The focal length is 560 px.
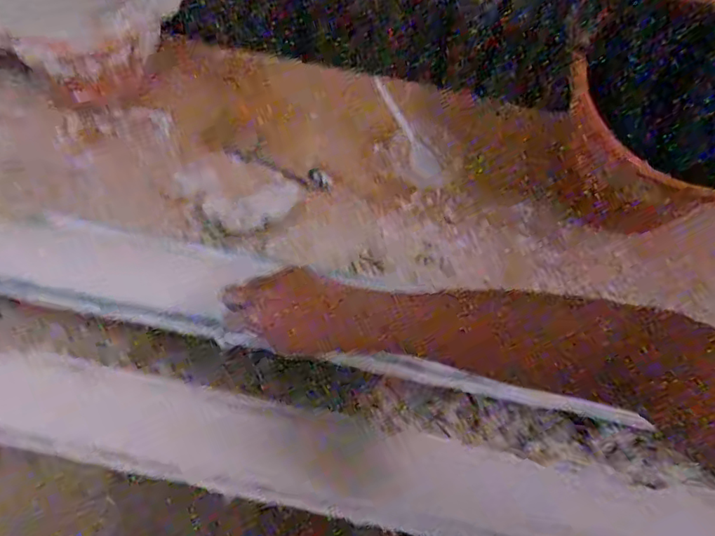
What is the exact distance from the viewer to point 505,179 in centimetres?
77.1

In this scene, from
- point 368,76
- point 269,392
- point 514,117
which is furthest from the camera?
point 368,76

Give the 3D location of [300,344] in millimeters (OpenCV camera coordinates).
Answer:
(-68, 91, 667)

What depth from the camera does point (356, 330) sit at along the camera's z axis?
68.4 centimetres

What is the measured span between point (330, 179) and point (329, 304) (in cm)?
20.0

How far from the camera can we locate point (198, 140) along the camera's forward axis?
0.827 m

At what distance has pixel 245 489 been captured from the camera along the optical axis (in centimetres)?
60.1

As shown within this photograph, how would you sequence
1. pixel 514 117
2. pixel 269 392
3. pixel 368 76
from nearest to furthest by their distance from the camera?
pixel 269 392, pixel 514 117, pixel 368 76

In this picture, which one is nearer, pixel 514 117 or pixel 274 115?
pixel 514 117

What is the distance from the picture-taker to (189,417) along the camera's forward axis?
2.026 ft

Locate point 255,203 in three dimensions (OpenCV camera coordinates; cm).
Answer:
(-14.3, -8.9, 77.5)

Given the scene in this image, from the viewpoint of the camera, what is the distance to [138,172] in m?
0.808

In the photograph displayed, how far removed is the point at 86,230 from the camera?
0.766m

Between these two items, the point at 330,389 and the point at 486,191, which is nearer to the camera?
the point at 330,389

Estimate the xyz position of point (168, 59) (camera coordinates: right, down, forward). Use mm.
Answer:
(-275, -304, 811)

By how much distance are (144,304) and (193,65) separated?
37.1cm

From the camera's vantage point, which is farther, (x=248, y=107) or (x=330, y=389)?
(x=248, y=107)

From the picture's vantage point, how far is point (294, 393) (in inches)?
25.61

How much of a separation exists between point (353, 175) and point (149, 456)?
461 mm

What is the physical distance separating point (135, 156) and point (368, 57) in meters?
0.369

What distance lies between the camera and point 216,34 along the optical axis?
818 millimetres

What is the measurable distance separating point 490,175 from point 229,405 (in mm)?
463

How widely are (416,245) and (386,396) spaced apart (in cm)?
22.6
